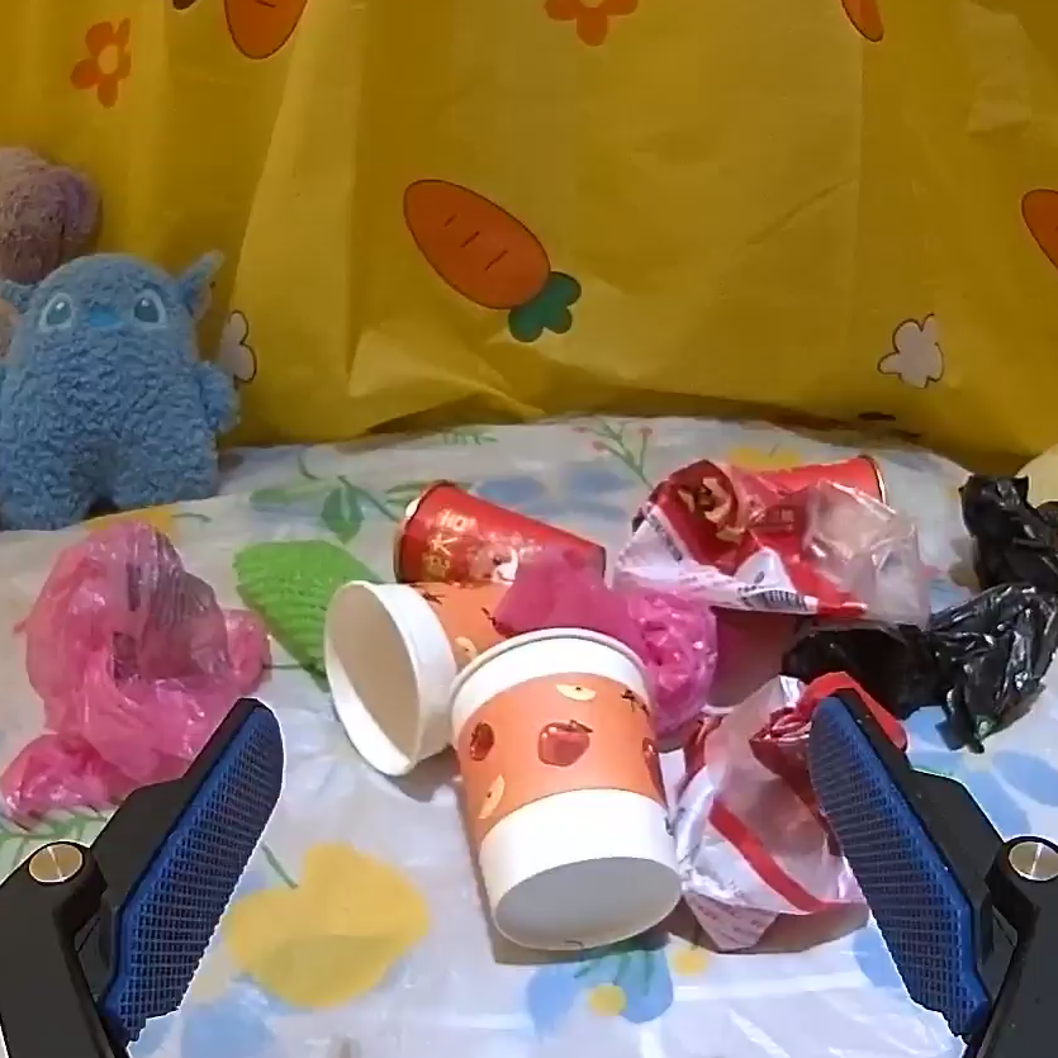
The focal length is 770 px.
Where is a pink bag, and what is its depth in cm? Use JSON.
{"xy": [137, 662], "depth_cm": 24.8}
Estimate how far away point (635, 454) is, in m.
0.57
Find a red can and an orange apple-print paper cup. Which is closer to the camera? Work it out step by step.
Red can: at (454, 536), depth: about 34.0 cm
Orange apple-print paper cup: at (398, 645), depth: about 26.4 cm
Comparison: 26.4 < 34.0
Closer to the camera: orange apple-print paper cup
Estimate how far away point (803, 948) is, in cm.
20.0
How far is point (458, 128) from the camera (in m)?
0.55
